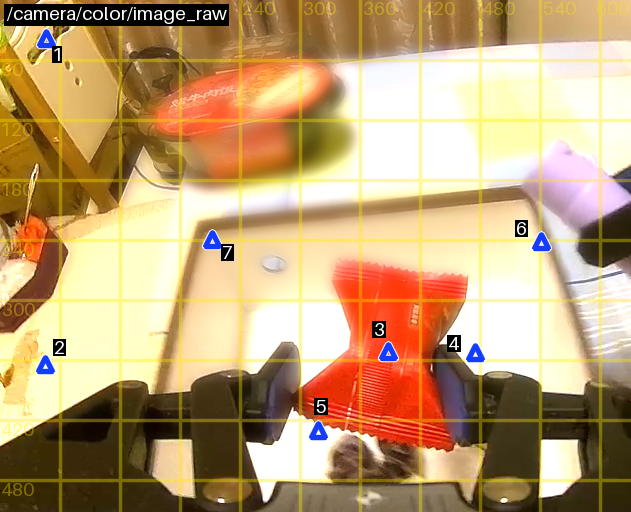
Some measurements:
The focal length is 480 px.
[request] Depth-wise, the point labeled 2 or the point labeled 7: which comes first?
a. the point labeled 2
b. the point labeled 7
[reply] b. the point labeled 7
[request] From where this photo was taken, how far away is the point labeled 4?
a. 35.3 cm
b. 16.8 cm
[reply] a. 35.3 cm
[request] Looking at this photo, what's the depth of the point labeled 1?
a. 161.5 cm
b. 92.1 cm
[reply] b. 92.1 cm
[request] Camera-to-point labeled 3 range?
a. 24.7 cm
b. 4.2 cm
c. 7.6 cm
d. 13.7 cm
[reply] d. 13.7 cm
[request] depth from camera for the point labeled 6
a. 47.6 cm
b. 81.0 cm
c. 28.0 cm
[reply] c. 28.0 cm
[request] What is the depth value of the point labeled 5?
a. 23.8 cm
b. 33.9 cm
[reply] b. 33.9 cm
